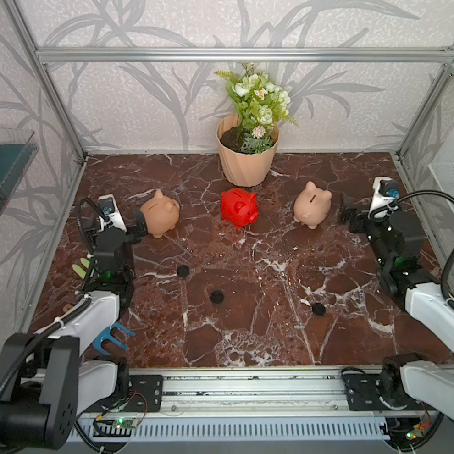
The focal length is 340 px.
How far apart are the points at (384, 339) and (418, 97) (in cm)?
75.4
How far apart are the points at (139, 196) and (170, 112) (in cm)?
30.2
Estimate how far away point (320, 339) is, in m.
0.827
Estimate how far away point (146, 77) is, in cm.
103.9
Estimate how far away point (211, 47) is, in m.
0.967
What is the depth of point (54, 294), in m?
0.899
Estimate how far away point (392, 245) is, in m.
0.644
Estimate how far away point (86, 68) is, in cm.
100.8
